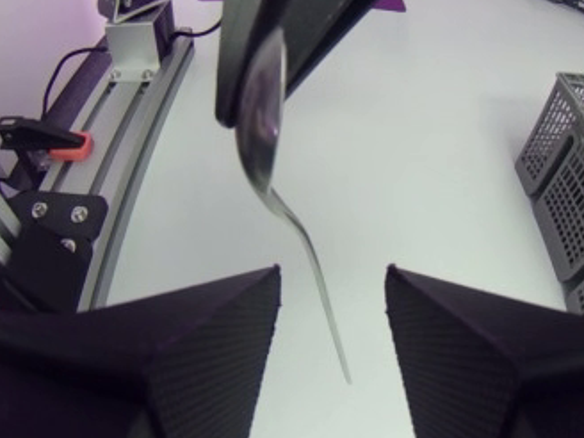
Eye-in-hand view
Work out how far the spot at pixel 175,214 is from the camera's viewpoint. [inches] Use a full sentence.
The range from the camera to the spot at pixel 175,214 is 13.2 in.

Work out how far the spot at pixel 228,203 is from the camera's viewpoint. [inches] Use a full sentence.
The range from the camera to the spot at pixel 228,203 is 13.6 in.

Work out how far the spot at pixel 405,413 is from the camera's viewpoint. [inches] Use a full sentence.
The range from the camera to the spot at pixel 405,413 is 9.5 in.

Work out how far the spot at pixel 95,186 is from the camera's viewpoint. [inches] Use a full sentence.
The range from the camera to the spot at pixel 95,186 is 12.1 in.

